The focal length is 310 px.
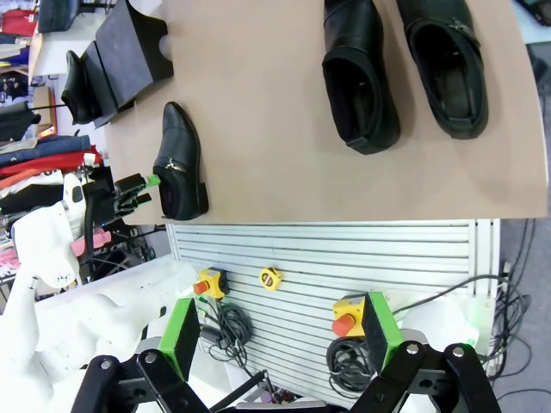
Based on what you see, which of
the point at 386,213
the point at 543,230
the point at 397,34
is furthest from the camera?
the point at 543,230

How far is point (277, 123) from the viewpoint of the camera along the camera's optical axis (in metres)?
0.53

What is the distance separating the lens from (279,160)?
54.3 cm

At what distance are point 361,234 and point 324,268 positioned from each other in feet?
0.44

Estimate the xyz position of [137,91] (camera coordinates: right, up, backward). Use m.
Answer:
(-0.345, 0.298, -0.690)

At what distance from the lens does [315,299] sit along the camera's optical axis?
74.8 cm

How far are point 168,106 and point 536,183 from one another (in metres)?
0.71

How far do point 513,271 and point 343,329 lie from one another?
978 millimetres

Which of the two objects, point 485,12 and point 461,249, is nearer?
point 485,12

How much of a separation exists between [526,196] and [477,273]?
0.23m

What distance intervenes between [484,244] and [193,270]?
0.88m

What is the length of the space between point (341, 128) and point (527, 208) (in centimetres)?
26.7

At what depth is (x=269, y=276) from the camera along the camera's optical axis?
808mm

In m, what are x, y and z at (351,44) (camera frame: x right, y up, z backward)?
(0.090, 0.196, -0.325)

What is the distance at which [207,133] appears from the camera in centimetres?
64.7

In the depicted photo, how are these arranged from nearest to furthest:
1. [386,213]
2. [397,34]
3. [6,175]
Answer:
[397,34]
[386,213]
[6,175]

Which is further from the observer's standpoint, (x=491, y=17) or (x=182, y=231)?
(x=182, y=231)

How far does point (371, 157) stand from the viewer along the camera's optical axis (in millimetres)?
435

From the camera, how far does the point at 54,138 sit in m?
1.54

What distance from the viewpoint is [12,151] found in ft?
4.32

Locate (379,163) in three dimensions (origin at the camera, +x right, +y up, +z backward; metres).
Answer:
(0.150, 0.069, -0.430)

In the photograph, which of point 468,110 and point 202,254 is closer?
point 468,110

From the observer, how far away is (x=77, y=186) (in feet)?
1.69
